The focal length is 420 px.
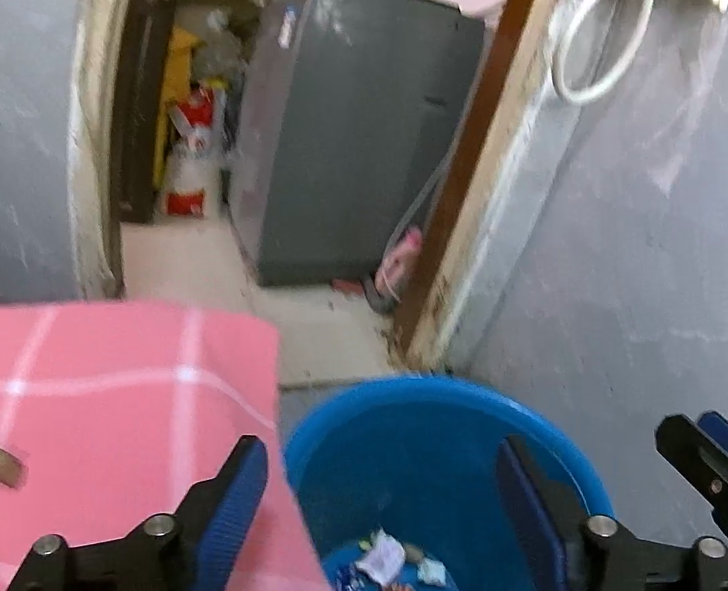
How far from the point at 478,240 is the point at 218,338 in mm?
686

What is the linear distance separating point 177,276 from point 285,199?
40.3 cm

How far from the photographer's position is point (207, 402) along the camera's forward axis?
0.182m

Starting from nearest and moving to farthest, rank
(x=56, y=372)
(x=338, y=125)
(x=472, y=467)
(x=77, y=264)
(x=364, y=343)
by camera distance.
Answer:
(x=56, y=372) → (x=472, y=467) → (x=77, y=264) → (x=338, y=125) → (x=364, y=343)

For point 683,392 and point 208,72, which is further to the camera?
point 208,72

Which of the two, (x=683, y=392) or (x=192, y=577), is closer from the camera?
(x=192, y=577)

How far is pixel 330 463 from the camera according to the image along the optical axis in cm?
33.9

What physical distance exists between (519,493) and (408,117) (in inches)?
41.76

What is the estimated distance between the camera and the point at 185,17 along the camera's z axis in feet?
3.753

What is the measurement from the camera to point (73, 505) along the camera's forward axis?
124mm

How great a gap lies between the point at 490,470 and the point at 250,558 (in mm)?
312

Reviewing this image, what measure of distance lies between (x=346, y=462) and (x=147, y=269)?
3.313 ft

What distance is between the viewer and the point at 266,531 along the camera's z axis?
143mm

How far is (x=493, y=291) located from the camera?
2.957 ft

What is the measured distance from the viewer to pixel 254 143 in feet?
3.613

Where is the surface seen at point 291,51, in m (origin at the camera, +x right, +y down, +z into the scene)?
(-0.170, -0.569, 0.830)

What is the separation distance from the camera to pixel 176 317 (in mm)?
232

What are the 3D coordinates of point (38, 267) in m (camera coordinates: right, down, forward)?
(-0.529, -0.061, 0.518)

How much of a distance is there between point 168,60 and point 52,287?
96.8cm

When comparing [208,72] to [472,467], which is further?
[208,72]

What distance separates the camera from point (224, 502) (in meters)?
0.079

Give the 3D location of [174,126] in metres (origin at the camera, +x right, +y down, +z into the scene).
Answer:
(-0.678, -0.620, 1.286)

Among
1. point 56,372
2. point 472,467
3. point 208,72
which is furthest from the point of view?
point 208,72
